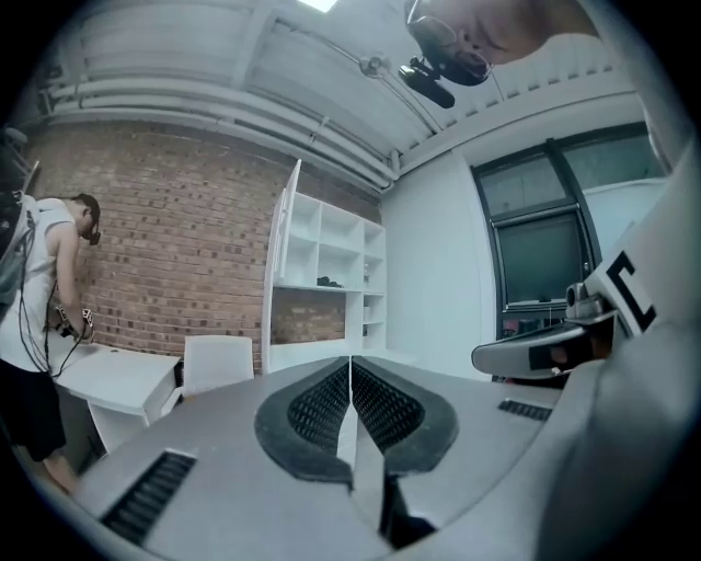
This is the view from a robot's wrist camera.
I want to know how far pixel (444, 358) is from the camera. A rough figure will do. 4 feet
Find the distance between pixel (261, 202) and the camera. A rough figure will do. 4 feet
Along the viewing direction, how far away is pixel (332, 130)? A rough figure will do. 4 feet
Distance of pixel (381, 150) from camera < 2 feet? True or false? False
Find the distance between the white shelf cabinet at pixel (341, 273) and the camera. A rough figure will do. 5 feet
